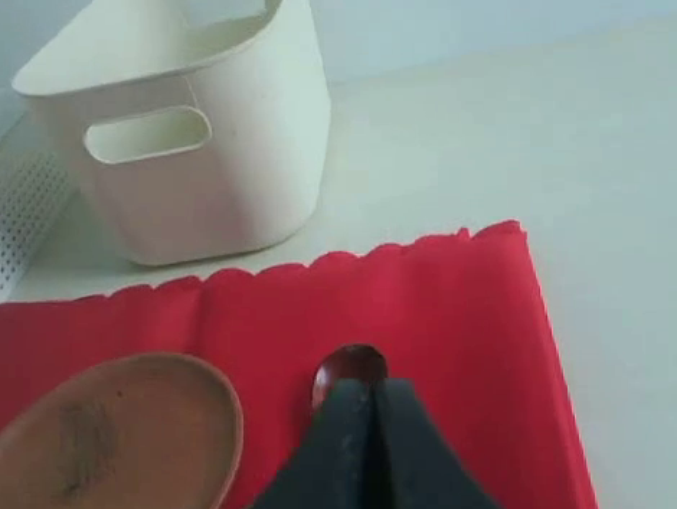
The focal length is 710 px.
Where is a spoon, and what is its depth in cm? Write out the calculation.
Location: (355, 362)
Edge pixels: (313, 385), (380, 354)
Apparent size = sqrt((380 - 313)^2 + (385 - 354)^2) = 74 px
Physical size ≈ 3.8 cm
Distance = focal length * physical size / apparent size = 710 * 3.8 / 74 = 36.5 cm
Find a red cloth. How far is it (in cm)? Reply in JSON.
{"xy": [450, 304], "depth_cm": 40.2}
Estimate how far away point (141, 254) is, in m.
0.506
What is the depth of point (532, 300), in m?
0.386
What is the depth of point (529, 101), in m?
0.588
